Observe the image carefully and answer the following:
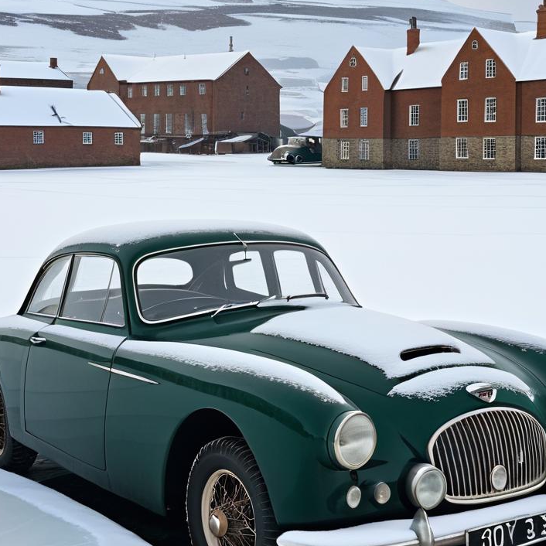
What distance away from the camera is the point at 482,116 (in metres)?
59.8

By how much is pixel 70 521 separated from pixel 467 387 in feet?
6.23

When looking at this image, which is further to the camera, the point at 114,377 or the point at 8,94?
the point at 8,94

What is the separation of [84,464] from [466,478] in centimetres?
201

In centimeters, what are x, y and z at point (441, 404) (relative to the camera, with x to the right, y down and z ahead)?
(68, 53, 388)

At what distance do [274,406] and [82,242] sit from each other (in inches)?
81.9

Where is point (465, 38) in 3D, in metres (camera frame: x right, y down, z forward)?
(12.44, -15.19, 60.93)

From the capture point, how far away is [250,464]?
385cm

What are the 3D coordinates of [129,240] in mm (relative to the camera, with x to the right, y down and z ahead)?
(-754, -174, 5057)

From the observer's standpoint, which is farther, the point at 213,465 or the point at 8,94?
the point at 8,94

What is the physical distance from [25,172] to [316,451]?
56.1 metres

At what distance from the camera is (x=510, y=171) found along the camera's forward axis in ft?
192

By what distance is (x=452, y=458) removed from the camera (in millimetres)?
3870

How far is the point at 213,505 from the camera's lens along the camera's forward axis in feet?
13.4

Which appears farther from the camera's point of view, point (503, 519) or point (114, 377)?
point (114, 377)

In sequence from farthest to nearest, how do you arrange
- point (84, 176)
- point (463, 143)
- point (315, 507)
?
point (463, 143), point (84, 176), point (315, 507)

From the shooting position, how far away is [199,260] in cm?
531

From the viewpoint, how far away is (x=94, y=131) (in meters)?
66.1

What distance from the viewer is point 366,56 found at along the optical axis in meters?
66.4

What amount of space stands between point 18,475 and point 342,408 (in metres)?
2.39

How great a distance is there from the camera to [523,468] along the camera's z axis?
160 inches

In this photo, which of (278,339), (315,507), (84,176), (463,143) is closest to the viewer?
(315,507)

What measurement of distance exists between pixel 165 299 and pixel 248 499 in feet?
5.07
